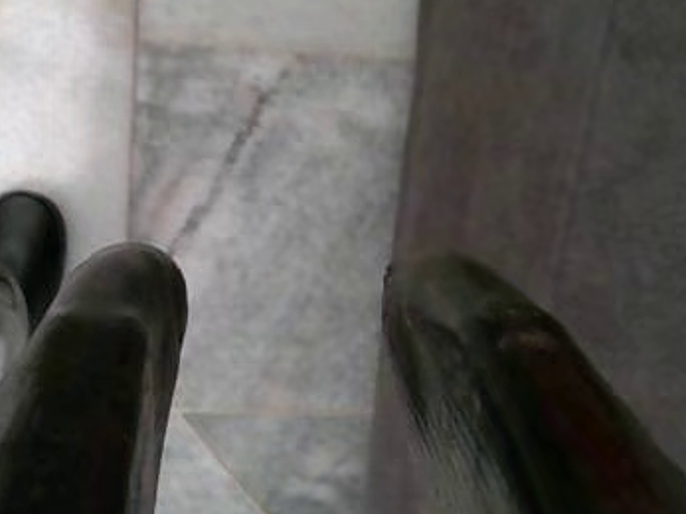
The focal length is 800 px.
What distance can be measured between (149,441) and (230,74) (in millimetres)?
572

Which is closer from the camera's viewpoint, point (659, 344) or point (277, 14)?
point (659, 344)

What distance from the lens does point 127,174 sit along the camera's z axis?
60.8cm

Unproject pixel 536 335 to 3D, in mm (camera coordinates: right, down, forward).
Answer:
(17, 7, 78)

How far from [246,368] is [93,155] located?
21.3 cm

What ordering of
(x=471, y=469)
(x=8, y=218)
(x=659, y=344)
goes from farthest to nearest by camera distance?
1. (x=8, y=218)
2. (x=659, y=344)
3. (x=471, y=469)

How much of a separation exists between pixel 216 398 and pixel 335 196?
192mm

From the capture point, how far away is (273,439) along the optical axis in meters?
0.68

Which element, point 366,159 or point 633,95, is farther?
point 366,159

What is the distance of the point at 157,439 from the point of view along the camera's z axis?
0.08m

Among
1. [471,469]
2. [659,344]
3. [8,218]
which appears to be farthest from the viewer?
[8,218]

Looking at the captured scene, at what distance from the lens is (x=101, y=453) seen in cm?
5.9

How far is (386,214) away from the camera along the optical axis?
0.66 m

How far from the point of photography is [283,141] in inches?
24.90

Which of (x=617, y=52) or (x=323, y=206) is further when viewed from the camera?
(x=323, y=206)

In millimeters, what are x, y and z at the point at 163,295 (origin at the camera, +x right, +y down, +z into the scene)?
(-20, 4, 88)

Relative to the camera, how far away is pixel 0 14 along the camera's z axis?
0.56 metres

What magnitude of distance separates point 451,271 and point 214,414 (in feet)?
1.96

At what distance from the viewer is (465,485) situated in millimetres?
75

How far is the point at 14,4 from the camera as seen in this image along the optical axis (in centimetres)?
56.4

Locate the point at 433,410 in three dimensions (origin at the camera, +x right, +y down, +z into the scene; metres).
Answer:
(0.009, 0.015, 0.084)
